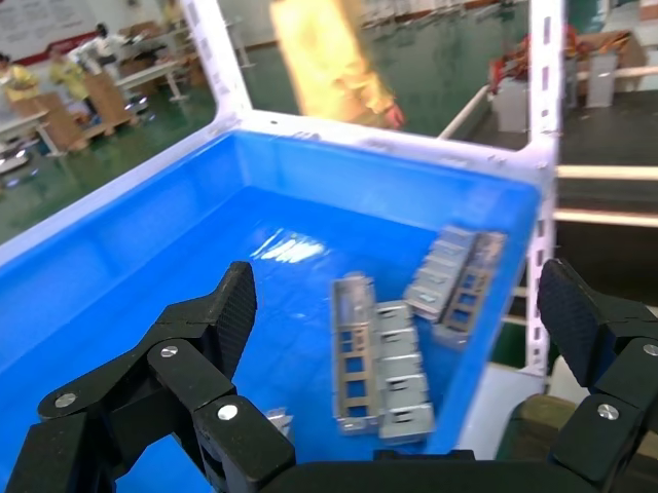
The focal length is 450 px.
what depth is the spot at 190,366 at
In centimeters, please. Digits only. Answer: 10.2
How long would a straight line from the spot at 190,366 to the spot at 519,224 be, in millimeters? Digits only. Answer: 319
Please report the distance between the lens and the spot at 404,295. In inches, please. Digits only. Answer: 15.2
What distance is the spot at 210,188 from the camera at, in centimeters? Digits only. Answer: 51.6
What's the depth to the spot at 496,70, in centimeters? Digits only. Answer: 129.8
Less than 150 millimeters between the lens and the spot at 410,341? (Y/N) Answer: N
